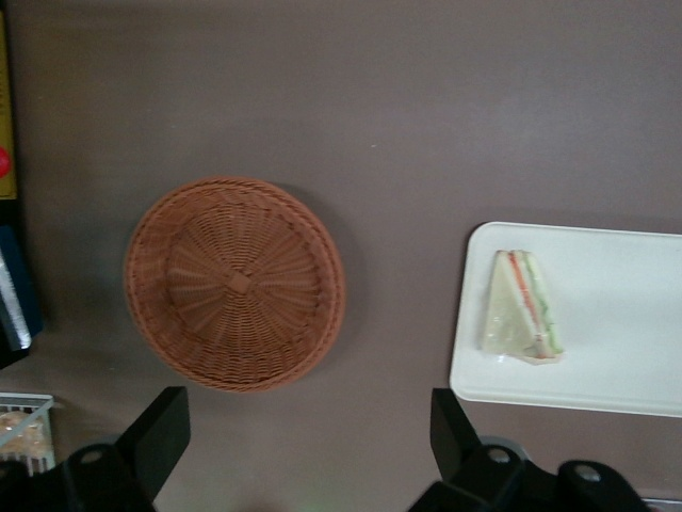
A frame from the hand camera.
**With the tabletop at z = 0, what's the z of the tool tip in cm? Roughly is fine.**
about 41 centimeters

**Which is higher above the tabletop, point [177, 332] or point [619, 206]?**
point [177, 332]

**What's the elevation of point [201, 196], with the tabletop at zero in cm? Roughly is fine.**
about 4 centimeters

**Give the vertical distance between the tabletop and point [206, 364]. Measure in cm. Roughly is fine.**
about 4 centimeters

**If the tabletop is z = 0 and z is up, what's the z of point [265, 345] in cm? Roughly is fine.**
about 2 centimeters

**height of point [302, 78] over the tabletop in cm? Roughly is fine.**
about 0 centimeters

